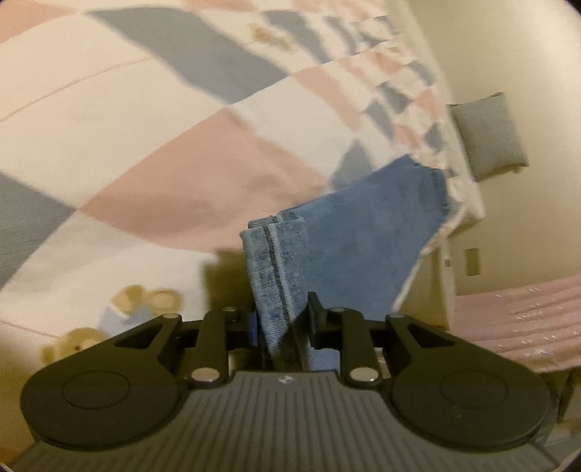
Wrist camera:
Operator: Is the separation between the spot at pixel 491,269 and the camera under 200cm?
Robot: yep
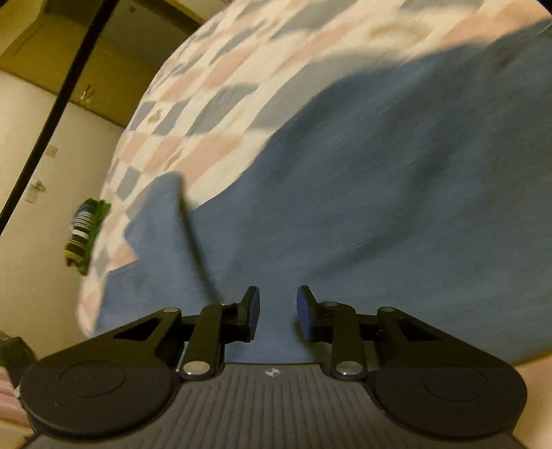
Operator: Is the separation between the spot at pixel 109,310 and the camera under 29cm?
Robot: nope
